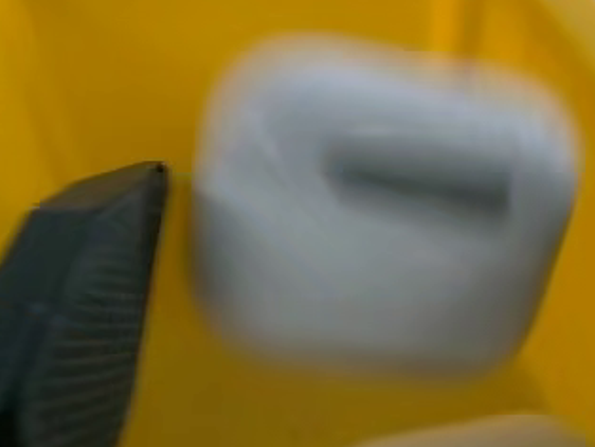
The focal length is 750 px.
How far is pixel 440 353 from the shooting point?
9.6 cm

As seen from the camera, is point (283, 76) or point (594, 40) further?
point (594, 40)

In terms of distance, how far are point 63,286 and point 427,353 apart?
0.157 ft

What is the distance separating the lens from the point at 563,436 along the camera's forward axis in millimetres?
128

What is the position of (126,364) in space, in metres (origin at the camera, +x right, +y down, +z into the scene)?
(-0.019, 0.015, 0.086)

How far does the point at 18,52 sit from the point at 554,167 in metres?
0.115

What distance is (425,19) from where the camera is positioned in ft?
0.595

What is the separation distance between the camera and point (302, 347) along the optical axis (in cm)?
9.7

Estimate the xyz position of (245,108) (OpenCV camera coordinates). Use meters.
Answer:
(-0.006, -0.014, 0.089)

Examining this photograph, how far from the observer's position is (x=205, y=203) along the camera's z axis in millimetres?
95

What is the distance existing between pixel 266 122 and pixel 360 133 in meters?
0.011

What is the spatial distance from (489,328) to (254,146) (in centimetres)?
3.7

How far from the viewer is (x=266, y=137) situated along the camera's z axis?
8.8cm

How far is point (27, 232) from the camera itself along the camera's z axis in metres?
0.078

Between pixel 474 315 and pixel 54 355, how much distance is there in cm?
5.1

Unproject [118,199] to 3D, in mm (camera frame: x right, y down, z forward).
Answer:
(-21, -3, 89)

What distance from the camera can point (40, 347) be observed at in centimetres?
6.3

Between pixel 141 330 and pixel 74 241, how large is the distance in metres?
0.022

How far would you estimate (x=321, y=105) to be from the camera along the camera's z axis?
86 millimetres
